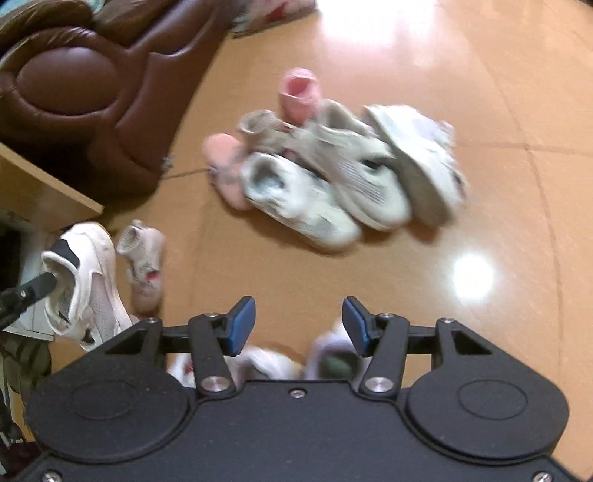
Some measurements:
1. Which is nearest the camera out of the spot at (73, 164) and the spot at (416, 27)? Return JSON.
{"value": "spot at (73, 164)"}
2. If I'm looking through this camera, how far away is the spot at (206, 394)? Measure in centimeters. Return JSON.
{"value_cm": 5.2}
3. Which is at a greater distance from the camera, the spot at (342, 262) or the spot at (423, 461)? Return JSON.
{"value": "spot at (342, 262)"}
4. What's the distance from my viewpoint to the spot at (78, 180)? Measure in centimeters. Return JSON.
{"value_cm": 36.8}
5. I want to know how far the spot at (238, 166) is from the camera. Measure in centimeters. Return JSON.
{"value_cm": 36.2}
